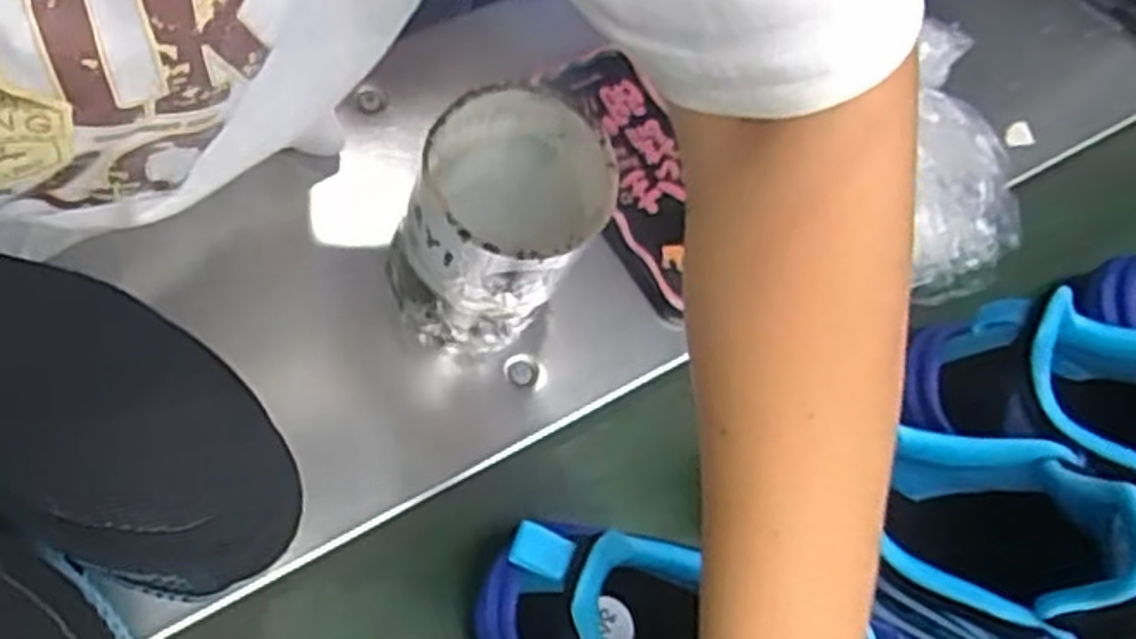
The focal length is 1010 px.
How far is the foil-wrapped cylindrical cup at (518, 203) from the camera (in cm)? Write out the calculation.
Opposite edges: (586, 113), (418, 333)
Actual size ~ 12.9 cm
Size in the image = sqrt((586 - 418)**2 + (333 - 113)**2) = 277 px
Distance from the camera = focal length * actual size / size in the image = 1010 * 12.9 / 277 = 47.0 cm
